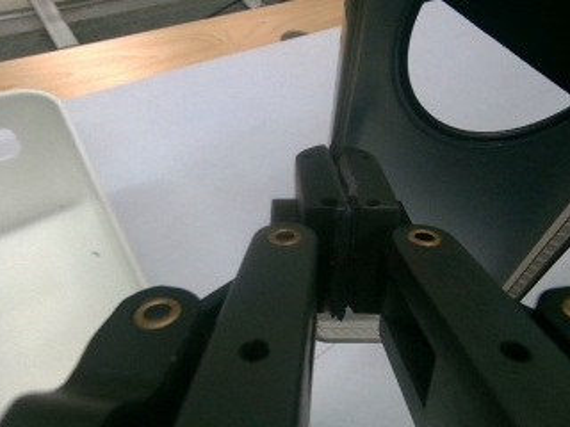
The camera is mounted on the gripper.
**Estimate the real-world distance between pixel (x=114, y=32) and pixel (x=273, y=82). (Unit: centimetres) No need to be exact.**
130 cm.

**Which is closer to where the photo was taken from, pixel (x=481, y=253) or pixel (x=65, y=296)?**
Pixel (x=481, y=253).

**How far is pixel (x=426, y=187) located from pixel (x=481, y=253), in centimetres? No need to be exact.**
5 cm.

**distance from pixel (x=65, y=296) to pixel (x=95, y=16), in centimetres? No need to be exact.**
155 cm.

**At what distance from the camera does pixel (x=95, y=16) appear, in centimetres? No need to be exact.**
146 cm.

